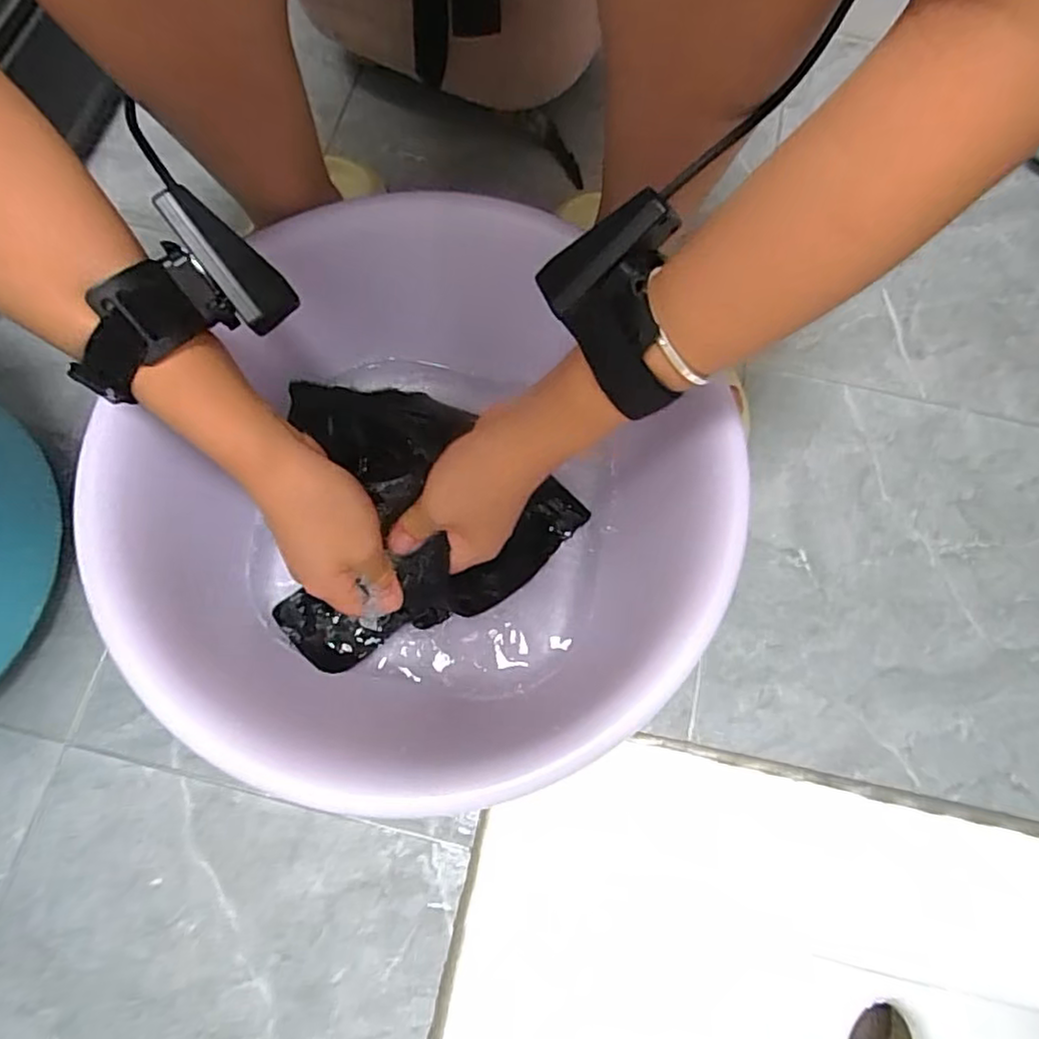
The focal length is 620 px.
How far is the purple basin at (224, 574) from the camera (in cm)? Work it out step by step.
Opposite edges: (72, 505), (749, 505)
Physical size ≈ 43.3 cm
Size in pixels = 749 - 72 = 677 px
Distance = focal length × physical size / size in pixels = 620 × 43.3 / 677 = 39.7 cm
